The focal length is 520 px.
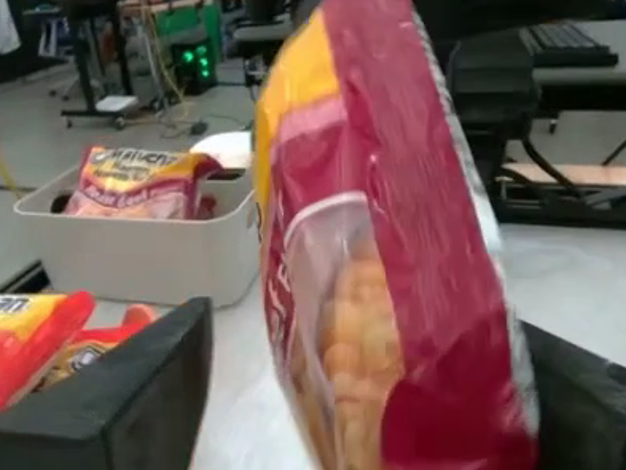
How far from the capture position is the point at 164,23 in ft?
15.511

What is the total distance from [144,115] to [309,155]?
14.964 feet

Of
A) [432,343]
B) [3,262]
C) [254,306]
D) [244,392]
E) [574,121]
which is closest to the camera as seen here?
[432,343]

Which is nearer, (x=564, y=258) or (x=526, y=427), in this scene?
(x=526, y=427)

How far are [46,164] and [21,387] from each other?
361.0 centimetres

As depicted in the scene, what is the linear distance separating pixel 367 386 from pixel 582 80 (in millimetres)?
863

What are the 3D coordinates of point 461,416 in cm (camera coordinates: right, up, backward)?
(1.8, -2.3, -6.5)

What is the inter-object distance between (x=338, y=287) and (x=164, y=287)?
350mm

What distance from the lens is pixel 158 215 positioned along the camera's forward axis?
1.315 ft

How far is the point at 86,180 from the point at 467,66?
34.7cm

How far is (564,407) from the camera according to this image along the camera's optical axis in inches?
2.79

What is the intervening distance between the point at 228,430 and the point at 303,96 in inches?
10.20

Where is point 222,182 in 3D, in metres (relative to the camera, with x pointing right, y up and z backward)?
(-0.083, 0.048, -0.467)

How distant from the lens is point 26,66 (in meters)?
5.623

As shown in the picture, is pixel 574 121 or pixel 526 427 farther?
pixel 574 121

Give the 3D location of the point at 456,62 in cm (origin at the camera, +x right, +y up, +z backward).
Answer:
(12.6, 15.3, -46.6)

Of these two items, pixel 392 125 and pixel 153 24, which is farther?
pixel 153 24

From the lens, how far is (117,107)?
4.141 m

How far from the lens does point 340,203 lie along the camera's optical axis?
7.7cm

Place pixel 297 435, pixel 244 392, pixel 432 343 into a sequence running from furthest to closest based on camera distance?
pixel 244 392 → pixel 297 435 → pixel 432 343

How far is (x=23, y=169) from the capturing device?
3309mm

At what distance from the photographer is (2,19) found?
5.387 meters

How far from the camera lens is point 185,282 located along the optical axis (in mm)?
395
